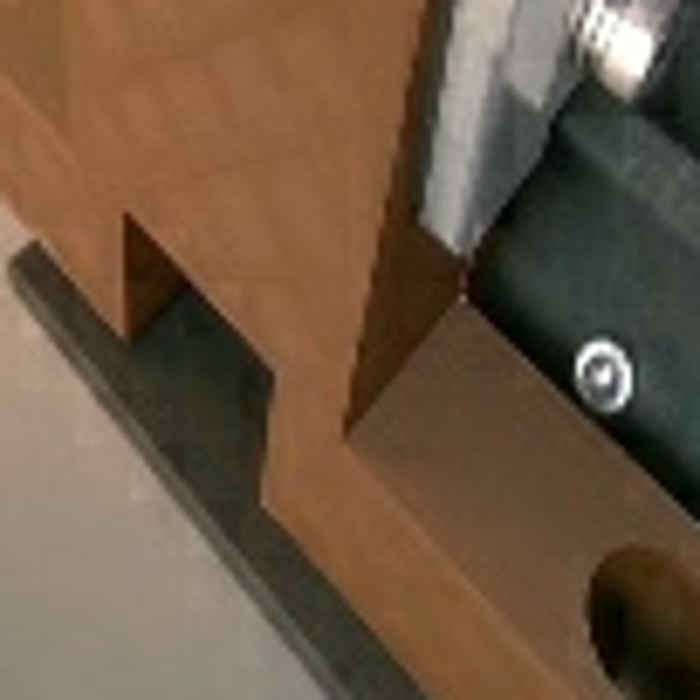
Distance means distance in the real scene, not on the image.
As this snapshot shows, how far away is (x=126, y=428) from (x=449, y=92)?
3.78 inches

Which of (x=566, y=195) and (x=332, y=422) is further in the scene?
(x=566, y=195)

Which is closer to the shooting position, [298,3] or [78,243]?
[298,3]

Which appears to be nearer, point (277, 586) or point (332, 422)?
point (332, 422)

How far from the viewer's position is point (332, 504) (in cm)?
16.8

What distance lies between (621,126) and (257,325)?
2.17 inches

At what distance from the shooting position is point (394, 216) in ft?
0.431

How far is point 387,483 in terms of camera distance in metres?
0.157

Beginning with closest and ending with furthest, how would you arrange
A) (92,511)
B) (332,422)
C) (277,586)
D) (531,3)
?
1. (531,3)
2. (332,422)
3. (277,586)
4. (92,511)

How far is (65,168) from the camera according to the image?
17.9 cm

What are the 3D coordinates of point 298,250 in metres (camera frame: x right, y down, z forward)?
(-0.007, -0.010, 0.143)

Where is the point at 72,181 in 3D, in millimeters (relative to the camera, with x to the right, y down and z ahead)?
(-48, -22, 180)

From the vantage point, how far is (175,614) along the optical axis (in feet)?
0.778

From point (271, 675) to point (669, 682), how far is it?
0.087 meters

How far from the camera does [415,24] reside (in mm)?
110

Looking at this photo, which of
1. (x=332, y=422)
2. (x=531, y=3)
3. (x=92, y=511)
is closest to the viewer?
(x=531, y=3)

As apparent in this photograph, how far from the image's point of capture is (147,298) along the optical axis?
19.5 centimetres

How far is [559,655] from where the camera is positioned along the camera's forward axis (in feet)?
0.490

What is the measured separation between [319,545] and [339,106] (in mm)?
69

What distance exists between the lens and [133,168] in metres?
0.162

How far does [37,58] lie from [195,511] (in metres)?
0.067

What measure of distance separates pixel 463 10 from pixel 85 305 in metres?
0.111

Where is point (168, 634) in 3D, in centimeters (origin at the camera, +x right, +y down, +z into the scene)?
(-4.1, 4.7, 23.8)
